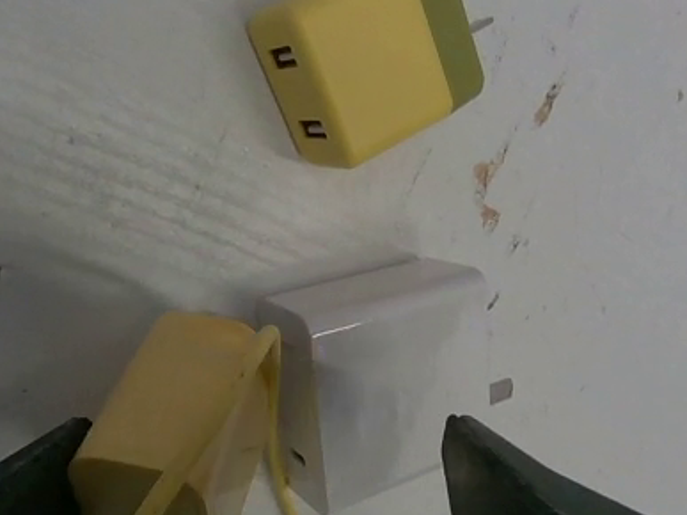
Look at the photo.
[request] Less than 7.4 cm from the camera: is that where the yellow plug seen at (174,448) is?
[reply] No.
[request] Pick the farther one: the white charger cube seen at (379,386) or the spot at (410,176).
[reply] The spot at (410,176) is further.
[request] How far off is the spot at (636,150) from whoever took this picture (cm)?
[reply] That's 25.5 cm.
[request] Seen from the camera, which is farther off, the spot at (268,222) or the spot at (533,93)?
[reply] I think the spot at (533,93).
[request] Range to the yellow-and-olive charger seen at (366,48) (cm)?
[reply] The depth is 15.9 cm.
[request] need distance the yellow-and-olive charger seen at (366,48) to the spot at (252,158)
Answer in cm.
[reply] My estimate is 3.9 cm.
[request] Does the spot at (568,501) appear closer to the camera than the spot at (189,95) in this picture?
[reply] Yes.
